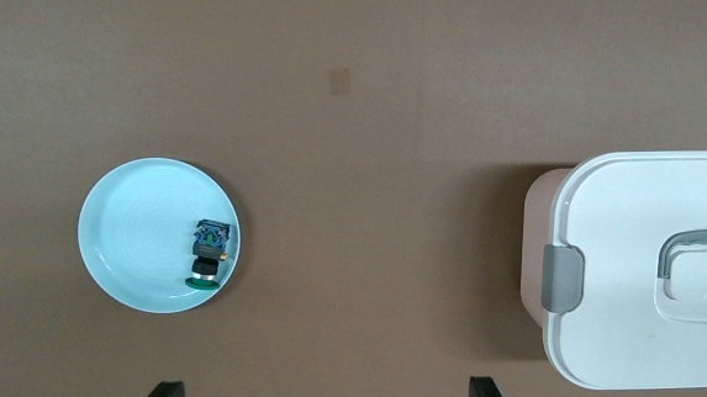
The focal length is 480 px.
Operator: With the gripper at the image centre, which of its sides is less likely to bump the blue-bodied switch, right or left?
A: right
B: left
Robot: A
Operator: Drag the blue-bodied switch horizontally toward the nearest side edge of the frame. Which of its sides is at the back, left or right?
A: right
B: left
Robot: A
